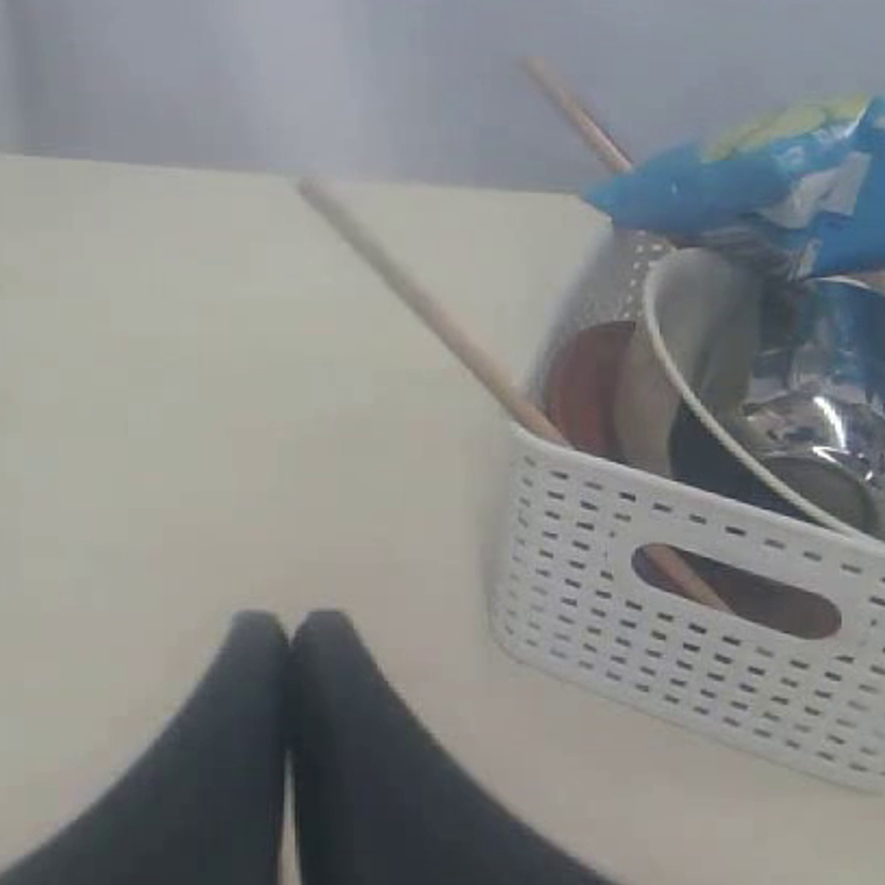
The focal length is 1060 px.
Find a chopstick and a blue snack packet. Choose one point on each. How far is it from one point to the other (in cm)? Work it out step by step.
Chopstick: pixel (411, 289), depth ≈ 56.6 cm
Blue snack packet: pixel (853, 185), depth ≈ 29.7 cm
Gap across the image ≈ 9.3 cm
Depth gap = 56.6 − 29.7 = 26.9 cm
Total distance = √(gap across the image² + depth gap²) = √(9.3² + 26.9²) = 28.5 cm
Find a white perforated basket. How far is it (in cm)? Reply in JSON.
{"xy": [849, 706], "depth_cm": 31.1}
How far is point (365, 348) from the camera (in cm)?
52.7
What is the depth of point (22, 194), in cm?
64.1
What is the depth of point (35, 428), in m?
0.45
